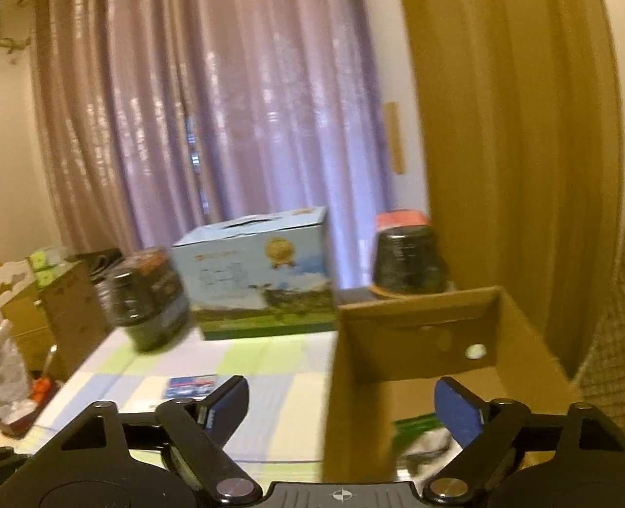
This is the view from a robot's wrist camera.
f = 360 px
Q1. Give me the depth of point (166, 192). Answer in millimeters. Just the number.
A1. 1615

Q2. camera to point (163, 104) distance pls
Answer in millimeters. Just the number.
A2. 1461

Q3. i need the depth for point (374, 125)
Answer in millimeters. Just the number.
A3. 1413

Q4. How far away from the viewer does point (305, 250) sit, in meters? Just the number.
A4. 0.595

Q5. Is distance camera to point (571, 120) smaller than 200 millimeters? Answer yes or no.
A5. No

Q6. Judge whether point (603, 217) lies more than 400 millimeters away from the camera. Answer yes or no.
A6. Yes

